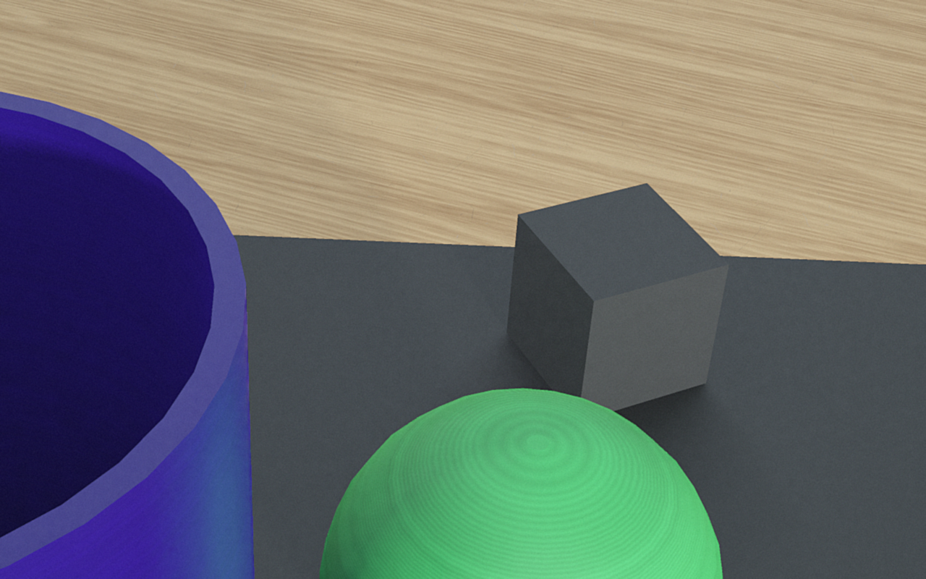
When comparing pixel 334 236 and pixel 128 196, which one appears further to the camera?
pixel 334 236

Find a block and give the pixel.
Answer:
(615, 297)

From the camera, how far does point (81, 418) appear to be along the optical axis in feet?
0.678

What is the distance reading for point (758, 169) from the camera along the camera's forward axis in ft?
3.338

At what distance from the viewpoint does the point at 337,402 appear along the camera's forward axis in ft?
0.998

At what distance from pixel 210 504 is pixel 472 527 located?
0.062 m

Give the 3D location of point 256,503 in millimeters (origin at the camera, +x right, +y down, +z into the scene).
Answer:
(-35, 37, 283)

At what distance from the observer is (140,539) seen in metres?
0.140

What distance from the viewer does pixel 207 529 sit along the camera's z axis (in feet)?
0.500

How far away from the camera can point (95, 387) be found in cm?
20.2

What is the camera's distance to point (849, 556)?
281mm

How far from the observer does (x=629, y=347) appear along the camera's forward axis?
0.298 meters

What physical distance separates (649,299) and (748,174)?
0.737 m

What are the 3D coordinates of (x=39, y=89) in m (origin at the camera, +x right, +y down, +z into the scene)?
(-0.268, -0.127, 1.043)

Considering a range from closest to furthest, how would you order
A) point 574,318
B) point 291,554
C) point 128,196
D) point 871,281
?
point 128,196 < point 291,554 < point 574,318 < point 871,281

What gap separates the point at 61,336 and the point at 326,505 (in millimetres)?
93

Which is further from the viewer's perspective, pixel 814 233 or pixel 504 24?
pixel 504 24

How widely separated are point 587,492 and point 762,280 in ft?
0.466
